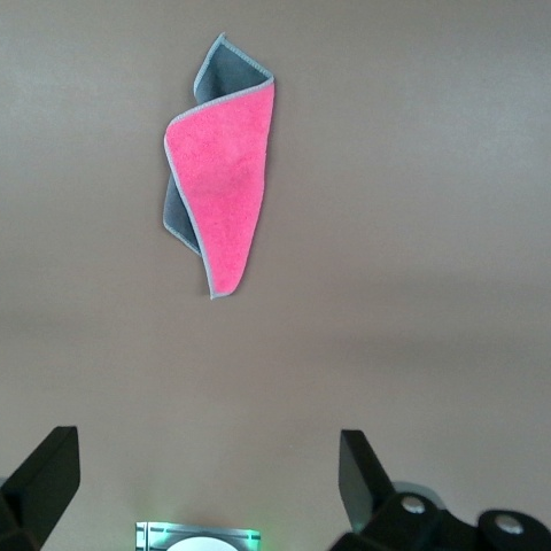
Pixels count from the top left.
### Under 300 mm from my fingertips to the towel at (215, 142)? True or false?
False.

